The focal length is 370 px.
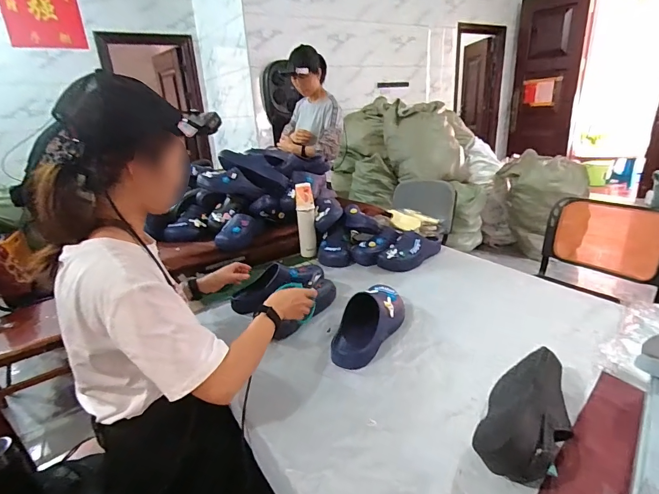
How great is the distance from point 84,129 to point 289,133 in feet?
5.343

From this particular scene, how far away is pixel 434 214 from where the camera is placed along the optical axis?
2.473 metres

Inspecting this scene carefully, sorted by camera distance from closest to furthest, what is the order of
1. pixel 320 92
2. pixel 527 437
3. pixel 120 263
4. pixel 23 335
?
pixel 527 437, pixel 120 263, pixel 23 335, pixel 320 92

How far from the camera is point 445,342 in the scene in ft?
2.951

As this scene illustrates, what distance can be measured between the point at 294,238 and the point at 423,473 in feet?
3.390

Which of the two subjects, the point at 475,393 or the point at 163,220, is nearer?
the point at 475,393

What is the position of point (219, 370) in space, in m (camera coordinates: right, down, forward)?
(-0.186, 0.209, 0.626)

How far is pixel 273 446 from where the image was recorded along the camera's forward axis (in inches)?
25.01

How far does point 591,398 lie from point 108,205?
1.006 m

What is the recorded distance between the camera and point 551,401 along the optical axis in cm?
61.2

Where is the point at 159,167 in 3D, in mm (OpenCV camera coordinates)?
(-353, -165, 768)

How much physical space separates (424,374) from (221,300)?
2.235 feet

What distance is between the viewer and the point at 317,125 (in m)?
2.198

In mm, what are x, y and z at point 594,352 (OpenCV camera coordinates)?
(595, 237, 832)

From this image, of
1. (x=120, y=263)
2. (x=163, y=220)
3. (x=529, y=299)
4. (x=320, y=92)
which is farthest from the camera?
(x=320, y=92)

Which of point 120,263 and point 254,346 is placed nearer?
point 120,263

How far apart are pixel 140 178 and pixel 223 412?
0.543 meters

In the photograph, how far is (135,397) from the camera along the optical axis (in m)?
0.712

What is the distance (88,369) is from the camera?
65.9cm

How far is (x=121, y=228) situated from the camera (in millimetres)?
711

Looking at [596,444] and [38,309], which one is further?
[38,309]

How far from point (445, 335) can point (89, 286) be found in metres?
0.774

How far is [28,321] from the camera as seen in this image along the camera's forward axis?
5.486ft
